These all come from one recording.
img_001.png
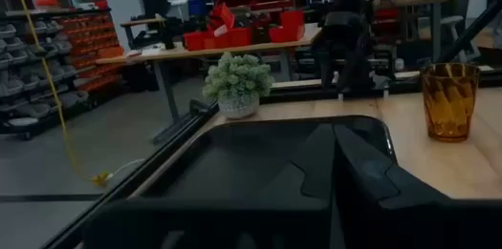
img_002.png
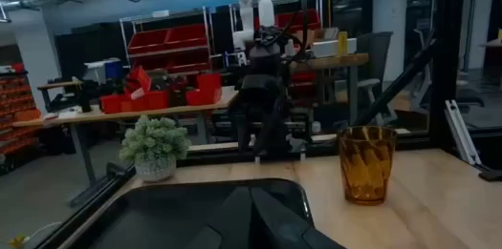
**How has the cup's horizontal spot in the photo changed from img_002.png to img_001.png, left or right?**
right

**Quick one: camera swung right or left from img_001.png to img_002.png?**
right

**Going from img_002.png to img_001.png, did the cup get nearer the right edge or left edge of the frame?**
right edge

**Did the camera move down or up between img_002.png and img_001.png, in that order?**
down

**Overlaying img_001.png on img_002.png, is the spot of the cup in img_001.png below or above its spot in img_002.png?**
above

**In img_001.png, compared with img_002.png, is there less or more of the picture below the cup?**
more

